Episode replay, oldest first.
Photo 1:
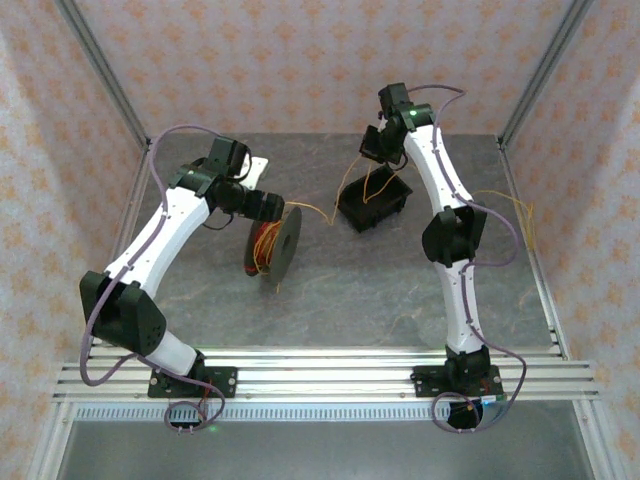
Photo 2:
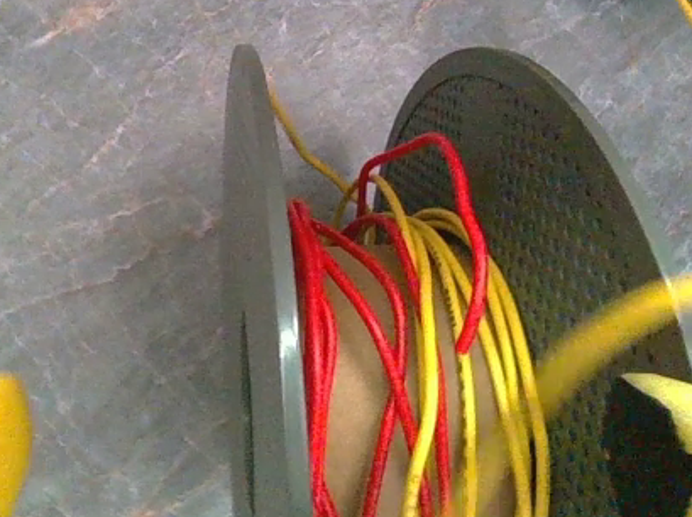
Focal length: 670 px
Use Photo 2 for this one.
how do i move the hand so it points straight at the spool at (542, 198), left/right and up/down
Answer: right 5.1 cm, then up 0.1 cm
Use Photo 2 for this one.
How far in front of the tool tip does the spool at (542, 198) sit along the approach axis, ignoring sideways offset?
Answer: 6.2 cm
